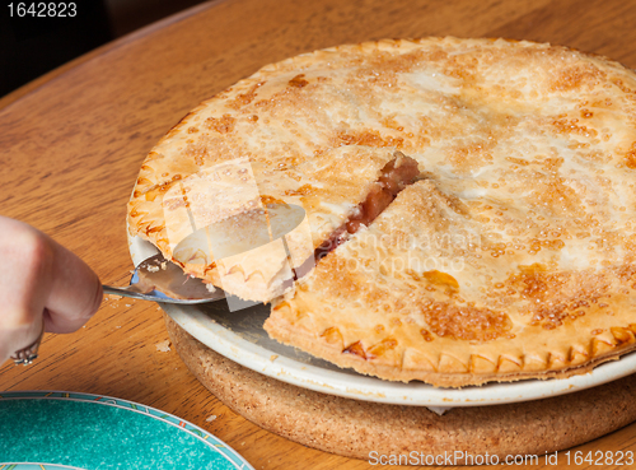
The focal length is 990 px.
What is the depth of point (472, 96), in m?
0.66
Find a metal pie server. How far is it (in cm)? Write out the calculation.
Pixel: (165, 284)
Edges: (104, 285), (224, 293)
Size in pixels = √((224 − 104)² + (293 − 285)²) = 120 px
Actual size ≈ 6.5 cm
Distance = focal length × actual size / size in pixels = 990 × 6.5 / 120 = 53.6 cm
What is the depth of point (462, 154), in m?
0.60
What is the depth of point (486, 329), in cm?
48.6
